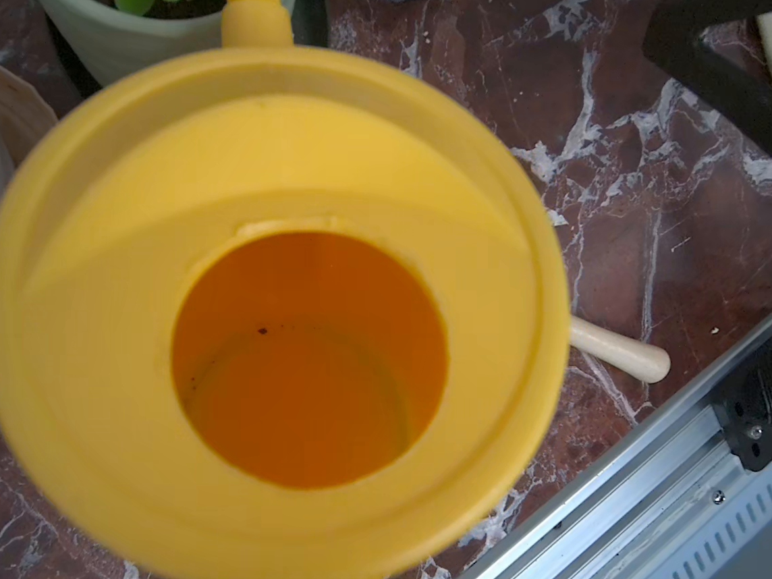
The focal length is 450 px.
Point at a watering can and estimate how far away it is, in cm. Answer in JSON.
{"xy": [322, 216], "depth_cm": 6.9}
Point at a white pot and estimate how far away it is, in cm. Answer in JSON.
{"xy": [120, 41], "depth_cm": 14.7}
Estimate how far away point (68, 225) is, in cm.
6.1
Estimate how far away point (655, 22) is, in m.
0.142
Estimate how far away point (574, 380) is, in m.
0.301
